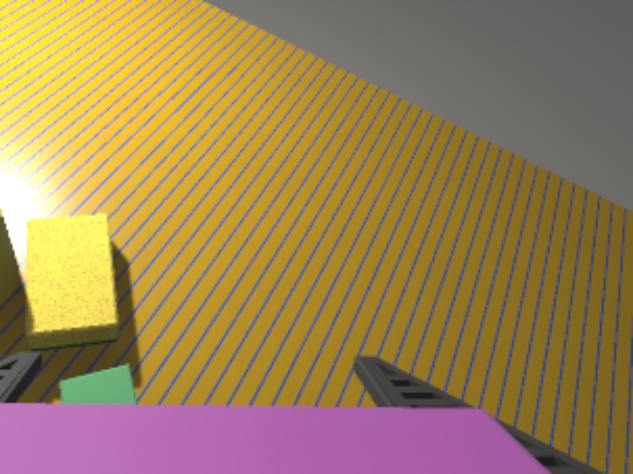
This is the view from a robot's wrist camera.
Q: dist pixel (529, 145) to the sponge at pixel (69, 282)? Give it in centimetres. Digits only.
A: 169.3
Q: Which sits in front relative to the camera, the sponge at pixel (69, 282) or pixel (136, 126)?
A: sponge at pixel (69, 282)
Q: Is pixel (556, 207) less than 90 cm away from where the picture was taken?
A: Yes
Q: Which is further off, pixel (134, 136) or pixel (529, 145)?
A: pixel (529, 145)
